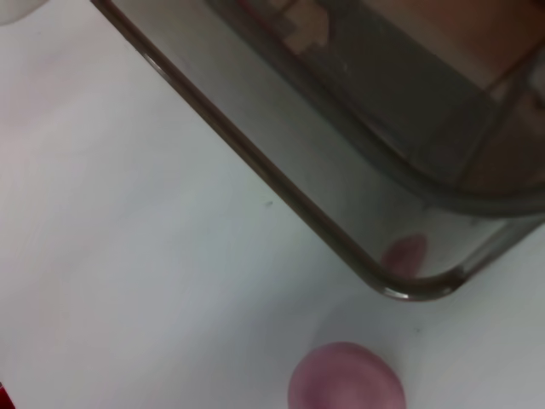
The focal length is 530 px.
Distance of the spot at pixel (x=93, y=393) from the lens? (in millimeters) 351 millimetres
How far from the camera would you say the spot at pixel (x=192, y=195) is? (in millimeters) 373 millimetres
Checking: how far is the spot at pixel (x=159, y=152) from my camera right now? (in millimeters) 386 millimetres
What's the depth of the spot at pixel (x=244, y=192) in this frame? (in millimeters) 369 millimetres
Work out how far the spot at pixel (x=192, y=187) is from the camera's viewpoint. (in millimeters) 375 millimetres
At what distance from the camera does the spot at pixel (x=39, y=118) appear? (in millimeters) 408 millimetres
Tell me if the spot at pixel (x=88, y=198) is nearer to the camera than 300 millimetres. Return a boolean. false
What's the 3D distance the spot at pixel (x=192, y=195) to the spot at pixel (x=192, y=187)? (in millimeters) 6 millimetres
